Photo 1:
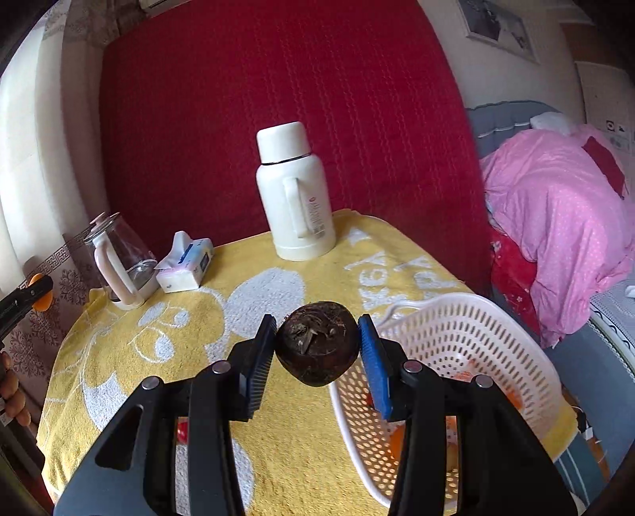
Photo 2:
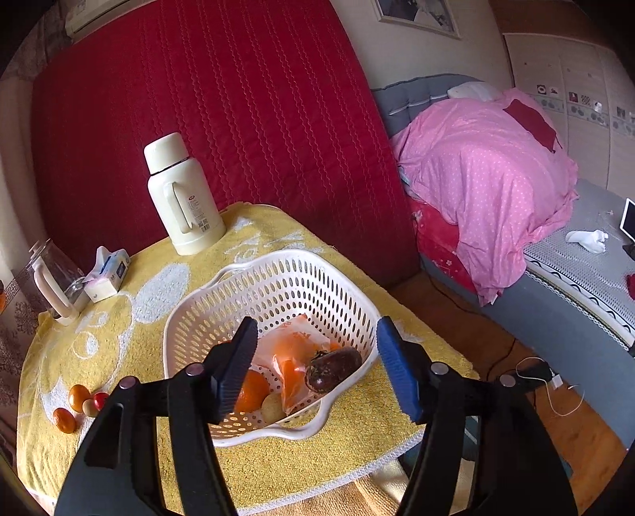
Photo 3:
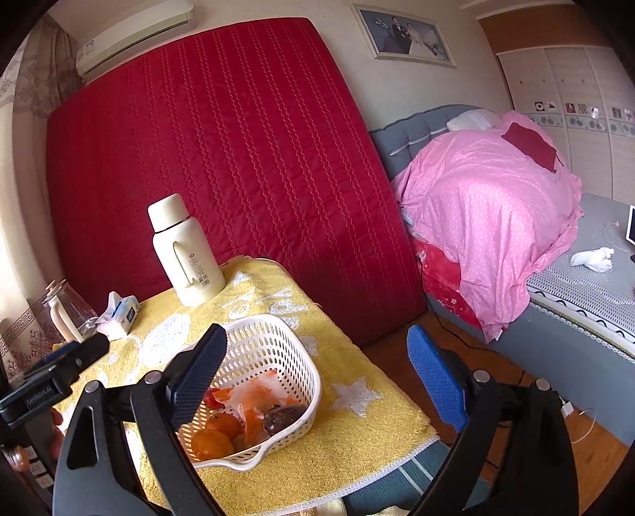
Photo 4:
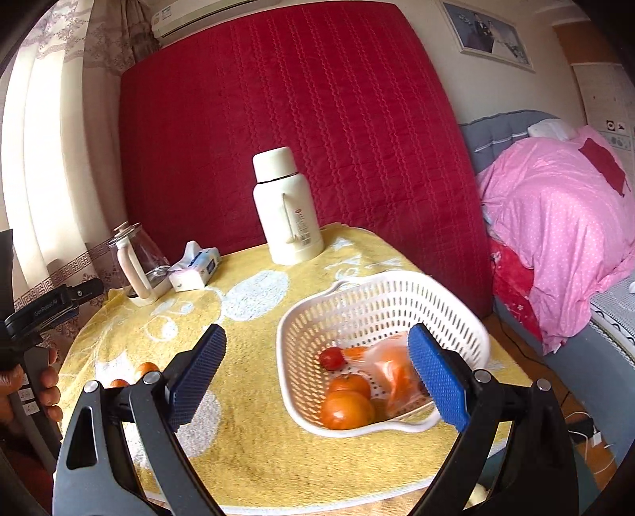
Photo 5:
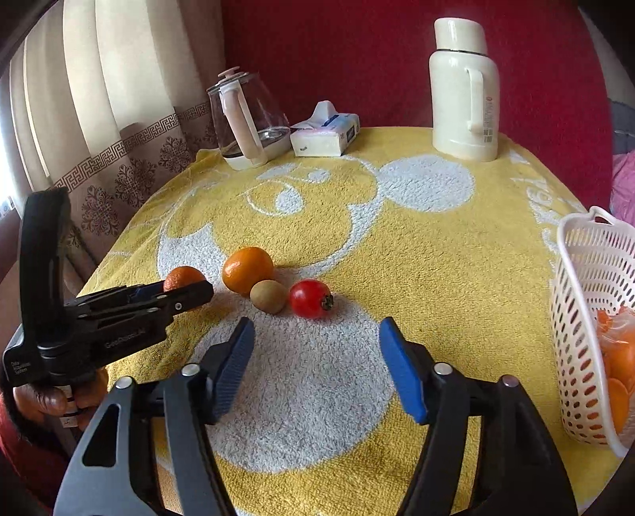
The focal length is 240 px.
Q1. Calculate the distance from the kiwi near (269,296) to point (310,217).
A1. 12.4 cm

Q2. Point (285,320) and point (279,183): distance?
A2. 22.1 cm

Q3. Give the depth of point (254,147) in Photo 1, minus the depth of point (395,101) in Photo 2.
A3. -34.5 cm

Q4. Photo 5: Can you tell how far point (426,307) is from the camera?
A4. 16.0 cm

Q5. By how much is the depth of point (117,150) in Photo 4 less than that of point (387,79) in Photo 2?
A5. 29.2 cm

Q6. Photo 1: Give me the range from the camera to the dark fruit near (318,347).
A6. 10.4 cm

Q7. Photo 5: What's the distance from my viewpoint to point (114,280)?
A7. 26.7 cm

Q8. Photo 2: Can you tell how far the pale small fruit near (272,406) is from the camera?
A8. 16.2 cm

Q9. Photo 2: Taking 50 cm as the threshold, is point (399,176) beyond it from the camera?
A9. Yes

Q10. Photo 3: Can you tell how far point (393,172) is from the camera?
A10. 133.3 cm

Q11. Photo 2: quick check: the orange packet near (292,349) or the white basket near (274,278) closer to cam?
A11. The orange packet

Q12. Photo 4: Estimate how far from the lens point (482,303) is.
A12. 104.9 cm

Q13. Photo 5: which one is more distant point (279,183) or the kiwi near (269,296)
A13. Point (279,183)

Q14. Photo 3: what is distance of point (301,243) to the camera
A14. 105.8 cm

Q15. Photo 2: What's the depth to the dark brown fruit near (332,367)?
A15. 15.5 cm

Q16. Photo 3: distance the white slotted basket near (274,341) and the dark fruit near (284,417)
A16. 11.6 cm

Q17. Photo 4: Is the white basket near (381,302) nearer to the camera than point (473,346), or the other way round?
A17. Point (473,346)

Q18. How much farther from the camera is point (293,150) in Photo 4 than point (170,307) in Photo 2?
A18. 63.8 cm

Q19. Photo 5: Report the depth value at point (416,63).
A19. 58.6 cm

